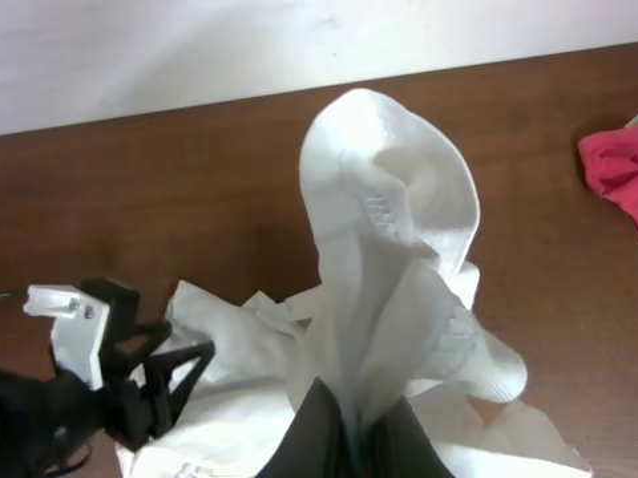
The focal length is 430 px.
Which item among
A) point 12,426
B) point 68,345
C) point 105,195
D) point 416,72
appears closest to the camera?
point 12,426

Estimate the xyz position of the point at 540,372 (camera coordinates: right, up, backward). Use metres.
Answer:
(0.205, -0.124, -0.381)

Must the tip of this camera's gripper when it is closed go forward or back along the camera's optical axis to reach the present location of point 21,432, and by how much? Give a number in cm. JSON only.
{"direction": "forward", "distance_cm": 20.1}

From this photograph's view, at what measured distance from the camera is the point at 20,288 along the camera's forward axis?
0.506 metres

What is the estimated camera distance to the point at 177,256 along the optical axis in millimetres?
476

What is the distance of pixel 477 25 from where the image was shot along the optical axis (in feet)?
1.292

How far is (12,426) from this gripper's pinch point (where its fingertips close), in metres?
0.297

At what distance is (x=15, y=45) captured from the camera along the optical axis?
399mm

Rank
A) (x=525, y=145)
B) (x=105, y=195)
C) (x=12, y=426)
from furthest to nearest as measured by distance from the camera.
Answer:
(x=105, y=195) → (x=525, y=145) → (x=12, y=426)

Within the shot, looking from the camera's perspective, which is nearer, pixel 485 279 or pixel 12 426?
pixel 12 426

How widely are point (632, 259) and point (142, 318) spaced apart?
0.494m

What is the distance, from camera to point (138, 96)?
0.486 meters

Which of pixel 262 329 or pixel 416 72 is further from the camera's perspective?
pixel 416 72

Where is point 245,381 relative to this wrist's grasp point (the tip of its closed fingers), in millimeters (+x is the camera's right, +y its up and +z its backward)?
(-78, -104, -331)

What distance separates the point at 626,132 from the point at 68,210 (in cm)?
59.8

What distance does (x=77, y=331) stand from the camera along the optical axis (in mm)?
328

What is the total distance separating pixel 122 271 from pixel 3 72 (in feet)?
0.723

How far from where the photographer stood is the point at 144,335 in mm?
406

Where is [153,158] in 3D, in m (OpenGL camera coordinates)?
(-0.187, 0.092, -0.507)

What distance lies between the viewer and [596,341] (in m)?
0.377

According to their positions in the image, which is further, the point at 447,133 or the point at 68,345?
the point at 447,133

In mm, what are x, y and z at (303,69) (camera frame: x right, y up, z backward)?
(-15, 177, -452)

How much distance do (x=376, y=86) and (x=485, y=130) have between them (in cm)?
12.7

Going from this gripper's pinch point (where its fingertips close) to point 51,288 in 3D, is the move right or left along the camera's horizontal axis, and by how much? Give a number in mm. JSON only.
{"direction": "left", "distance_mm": 203}

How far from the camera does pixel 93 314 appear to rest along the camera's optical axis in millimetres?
324

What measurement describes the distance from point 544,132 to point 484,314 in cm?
19.8

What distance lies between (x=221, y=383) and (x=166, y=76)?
31.4cm
